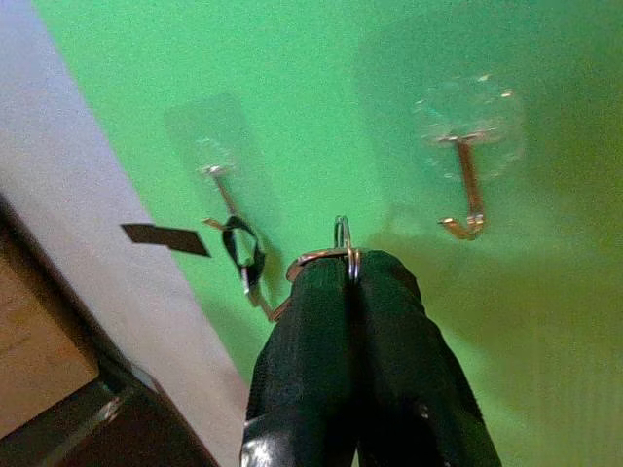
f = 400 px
In this image, the depth of the point at (66, 20) is roughly eighteen centimetres.
In this image, the depth of the empty hook at pixel (473, 196) is roughly ten centimetres.
In this image, the depth of the point at (511, 330) is roughly eleven centimetres.
